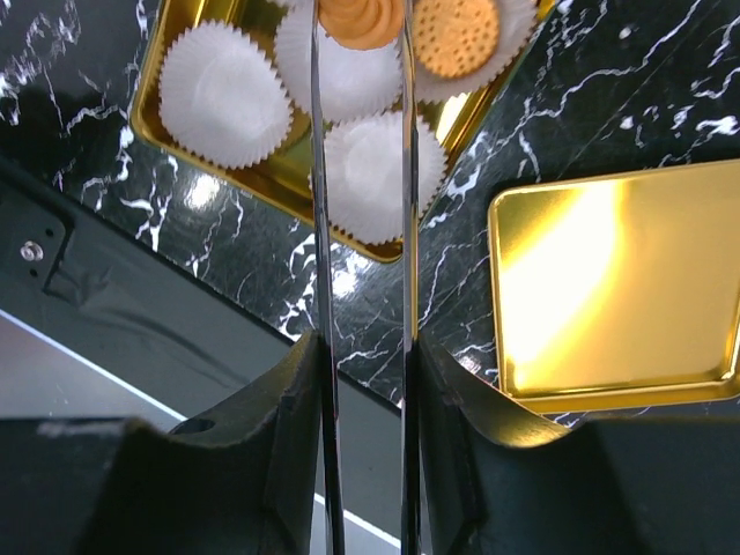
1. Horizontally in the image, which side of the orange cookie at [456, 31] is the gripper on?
left
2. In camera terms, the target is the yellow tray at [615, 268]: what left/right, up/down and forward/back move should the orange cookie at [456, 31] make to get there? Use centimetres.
right 11.9, down 12.6, forward 6.3
